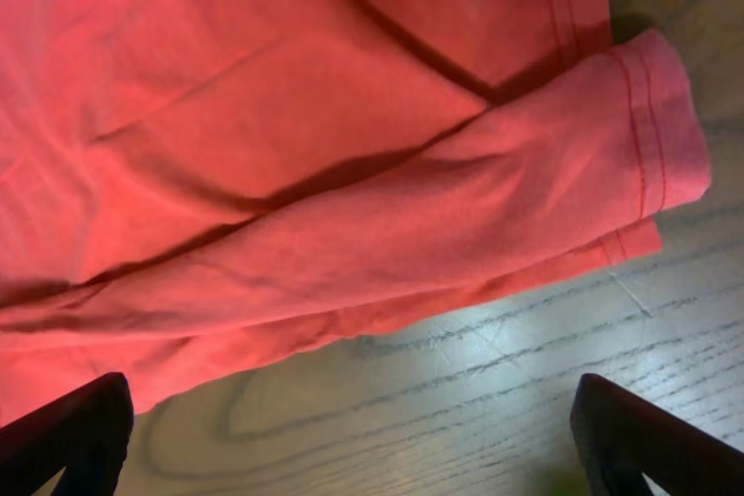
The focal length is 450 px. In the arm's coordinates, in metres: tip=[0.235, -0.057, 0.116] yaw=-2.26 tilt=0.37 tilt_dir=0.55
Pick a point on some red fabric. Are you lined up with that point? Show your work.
Red fabric: at (233, 181)
Spot straight below the gripper: (445, 245)
Offset right in the image ≈ -0.117 m
Offset up in the image ≈ 0.021 m
Image right, in the arm's axes = (cos(yaw), sin(yaw)) = (cos(-2.26), sin(-2.26)) = (-0.636, -0.772)
Image up, in the arm's axes = (-sin(yaw), cos(yaw)) = (0.772, -0.636)
Move = offset right × image right + offset up × image up = -0.117 × (-0.636, -0.772) + 0.021 × (0.772, -0.636) = (0.091, 0.077) m
New position = tip + move = (0.235, -0.057) + (0.091, 0.077) = (0.326, 0.020) m
Distance to move = √(0.091² + 0.077²) = 0.119 m
Lined up (within 0.02 m)? 0.119 ≥ 0.02, so no
